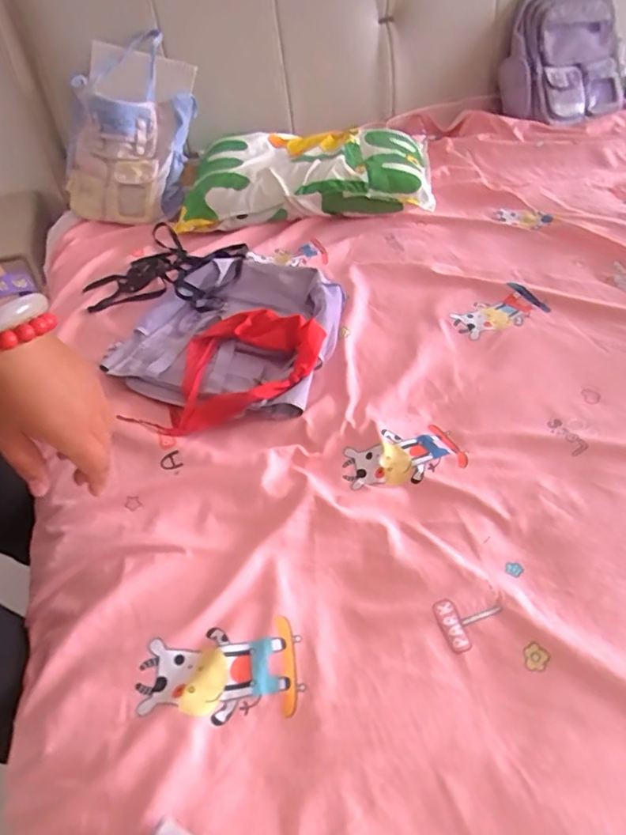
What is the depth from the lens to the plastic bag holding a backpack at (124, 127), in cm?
120.5
